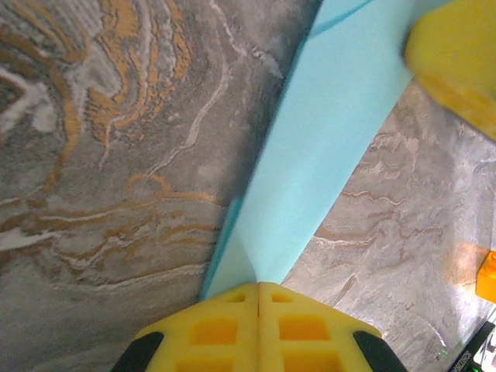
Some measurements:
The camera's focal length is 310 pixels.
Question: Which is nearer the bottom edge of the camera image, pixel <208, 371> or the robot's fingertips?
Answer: pixel <208, 371>

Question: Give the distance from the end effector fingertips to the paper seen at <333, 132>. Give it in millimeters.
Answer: 57

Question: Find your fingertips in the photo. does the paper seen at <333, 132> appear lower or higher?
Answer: higher

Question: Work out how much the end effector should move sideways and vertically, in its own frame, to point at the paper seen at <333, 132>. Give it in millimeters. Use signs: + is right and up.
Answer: 24, 46

